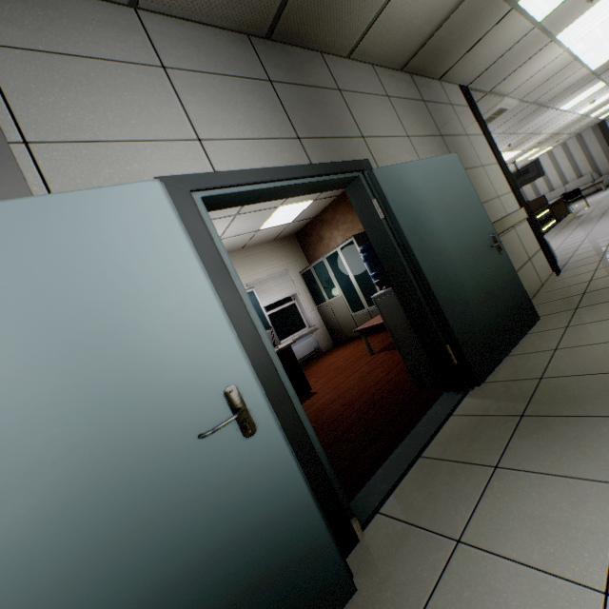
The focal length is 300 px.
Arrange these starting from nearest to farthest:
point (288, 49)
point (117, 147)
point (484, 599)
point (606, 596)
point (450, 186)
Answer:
1. point (606, 596)
2. point (484, 599)
3. point (117, 147)
4. point (288, 49)
5. point (450, 186)

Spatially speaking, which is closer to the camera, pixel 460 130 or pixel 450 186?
pixel 450 186

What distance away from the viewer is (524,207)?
4.71 m

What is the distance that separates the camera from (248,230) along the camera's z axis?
6535 mm

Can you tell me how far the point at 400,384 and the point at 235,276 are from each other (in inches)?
99.3

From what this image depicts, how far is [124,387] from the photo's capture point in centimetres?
111

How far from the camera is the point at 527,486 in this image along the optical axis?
146 centimetres

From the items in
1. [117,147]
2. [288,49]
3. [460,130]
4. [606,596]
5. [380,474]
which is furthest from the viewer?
[460,130]

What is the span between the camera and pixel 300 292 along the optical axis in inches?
324

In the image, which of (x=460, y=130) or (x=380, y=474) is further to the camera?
(x=460, y=130)

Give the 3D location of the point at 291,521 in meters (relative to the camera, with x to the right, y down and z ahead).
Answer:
(-0.05, 0.91, 1.27)

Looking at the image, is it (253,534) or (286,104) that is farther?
(286,104)

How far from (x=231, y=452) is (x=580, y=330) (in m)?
3.12

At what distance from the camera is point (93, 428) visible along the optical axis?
104 cm

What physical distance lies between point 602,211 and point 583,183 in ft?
37.5

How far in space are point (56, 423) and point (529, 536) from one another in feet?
6.03

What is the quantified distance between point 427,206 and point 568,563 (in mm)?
2518

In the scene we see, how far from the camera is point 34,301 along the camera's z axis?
1.05 metres

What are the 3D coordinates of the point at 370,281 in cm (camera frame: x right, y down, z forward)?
(143, -51, 660)

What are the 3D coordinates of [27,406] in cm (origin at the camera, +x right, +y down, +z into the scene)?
(-89, 33, 98)

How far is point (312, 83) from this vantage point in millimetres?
2611

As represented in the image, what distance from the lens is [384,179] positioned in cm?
261

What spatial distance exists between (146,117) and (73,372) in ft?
4.60
